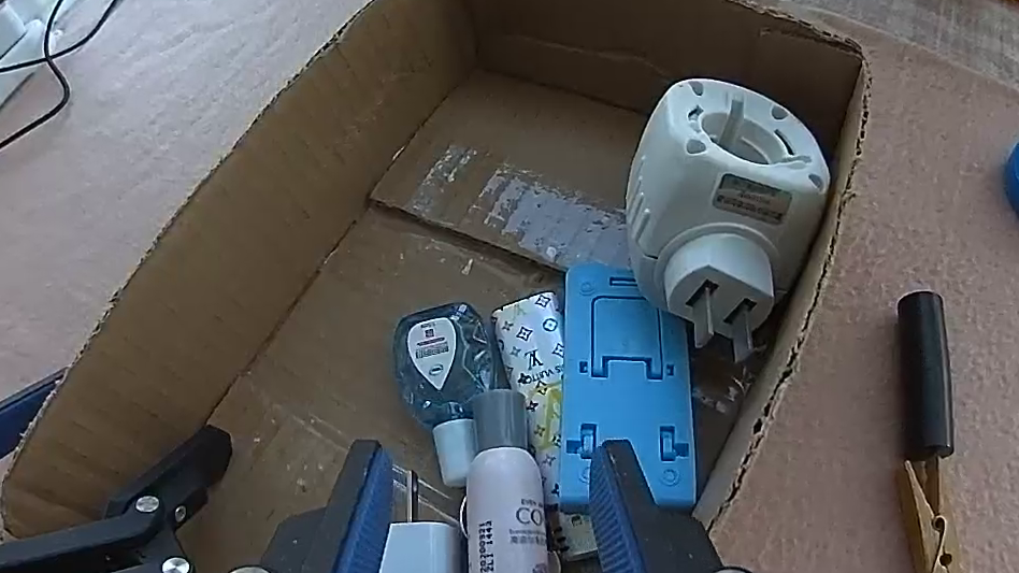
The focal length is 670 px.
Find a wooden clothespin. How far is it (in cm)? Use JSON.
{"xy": [938, 531], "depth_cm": 14.6}
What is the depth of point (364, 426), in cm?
20.6
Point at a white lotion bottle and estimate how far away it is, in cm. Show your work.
Position in the image: (508, 563)
Opposite edges: (464, 523), (545, 520)
Size in pixels = √((545 - 464)² + (523 - 520)²) = 81 px
Physical size ≈ 2.0 cm
Depth = focal length × physical size / size in pixels = 670 × 2.0 / 81 = 16.5 cm
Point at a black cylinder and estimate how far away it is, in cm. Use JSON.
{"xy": [928, 375], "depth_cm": 16.5}
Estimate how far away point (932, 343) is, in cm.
16.9
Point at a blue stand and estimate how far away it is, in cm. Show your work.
Position in the image: (627, 391)
Opposite edges: (562, 388), (691, 388)
Size in pixels = 691 - 562 = 129 px
Physical size ≈ 3.6 cm
Depth = focal length × physical size / size in pixels = 670 × 3.6 / 129 = 18.7 cm
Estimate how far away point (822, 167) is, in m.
0.161
